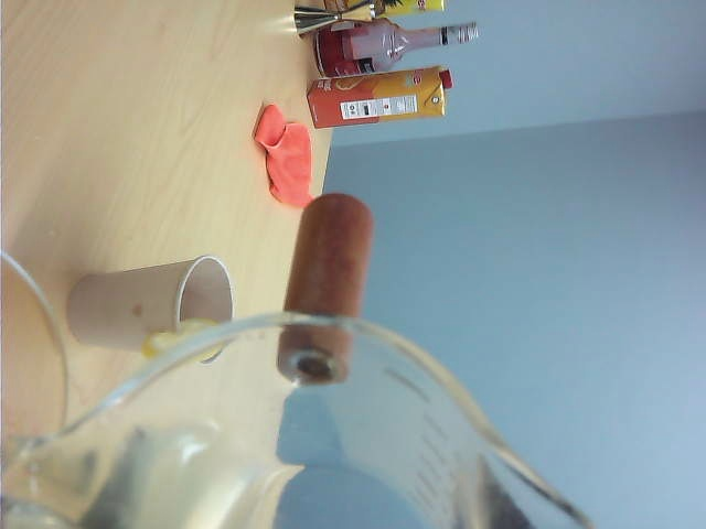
Depth comparison of the point at column 608, row 160 and the point at column 473, row 336: the farther is the point at column 608, row 160.
The point at column 105, row 36 has a depth from the camera of 39cm.
Of the point at column 250, row 297 and the point at column 402, row 333, the more distant from the viewpoint is the point at column 402, row 333.
The point at column 428, row 302 appears at a camera distance of 196cm.
